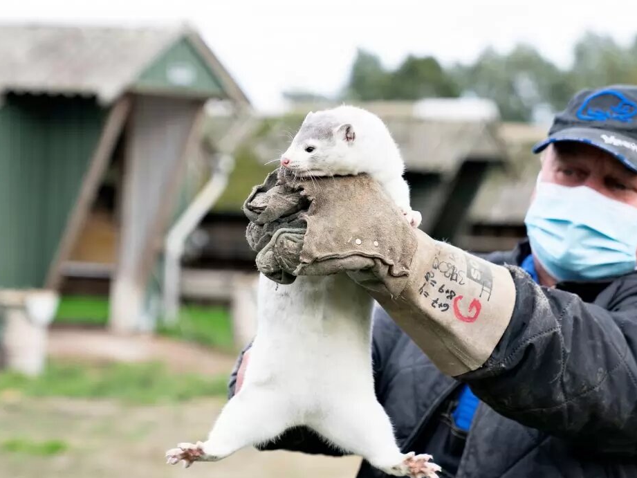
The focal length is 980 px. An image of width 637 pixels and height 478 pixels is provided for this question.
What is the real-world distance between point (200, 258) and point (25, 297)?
561cm

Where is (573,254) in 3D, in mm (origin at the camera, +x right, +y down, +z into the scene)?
(777, 46, 2962)

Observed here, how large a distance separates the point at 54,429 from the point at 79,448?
628 mm

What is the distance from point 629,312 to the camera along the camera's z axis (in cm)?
256

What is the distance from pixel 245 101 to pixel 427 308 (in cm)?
1023

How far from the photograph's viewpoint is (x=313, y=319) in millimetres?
2372

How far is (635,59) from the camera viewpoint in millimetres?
71881

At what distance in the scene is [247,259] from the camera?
49.6 feet

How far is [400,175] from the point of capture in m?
2.48

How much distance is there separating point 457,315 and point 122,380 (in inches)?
326

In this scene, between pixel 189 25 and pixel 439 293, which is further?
pixel 189 25

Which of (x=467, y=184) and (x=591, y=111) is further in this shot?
(x=467, y=184)

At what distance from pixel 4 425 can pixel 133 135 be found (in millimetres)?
5169

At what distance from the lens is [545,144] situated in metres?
3.05

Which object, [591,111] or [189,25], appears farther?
[189,25]

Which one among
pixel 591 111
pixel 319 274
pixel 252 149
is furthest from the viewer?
pixel 252 149

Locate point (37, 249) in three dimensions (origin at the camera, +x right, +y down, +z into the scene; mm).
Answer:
(-3338, 123, 11715)

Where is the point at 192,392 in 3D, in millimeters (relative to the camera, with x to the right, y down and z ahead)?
(-1237, 1511, 9670)

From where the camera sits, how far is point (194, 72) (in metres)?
11.8

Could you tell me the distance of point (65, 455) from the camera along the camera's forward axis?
24.7ft

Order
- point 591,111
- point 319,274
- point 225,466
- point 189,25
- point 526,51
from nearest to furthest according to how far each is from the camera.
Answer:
point 319,274
point 591,111
point 225,466
point 189,25
point 526,51

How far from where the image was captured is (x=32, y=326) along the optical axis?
1016 cm

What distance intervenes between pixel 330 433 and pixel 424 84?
39529 mm
